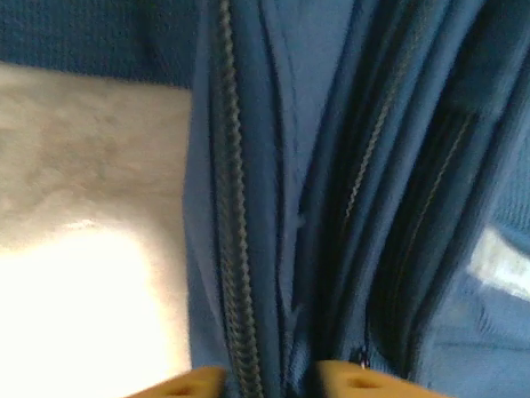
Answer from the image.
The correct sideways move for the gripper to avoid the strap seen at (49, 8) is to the right.
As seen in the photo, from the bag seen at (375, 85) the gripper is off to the left.
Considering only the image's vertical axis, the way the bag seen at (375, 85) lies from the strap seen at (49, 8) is down.
